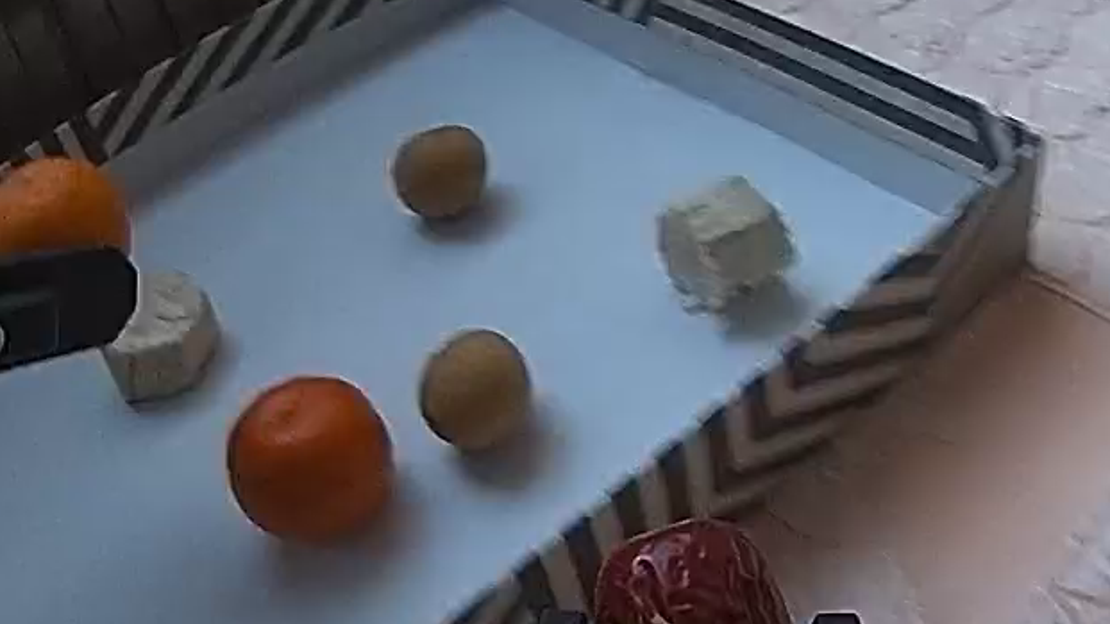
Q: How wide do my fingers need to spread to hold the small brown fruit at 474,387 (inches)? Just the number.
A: 0.9
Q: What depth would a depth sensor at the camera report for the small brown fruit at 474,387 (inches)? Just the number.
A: 8.6
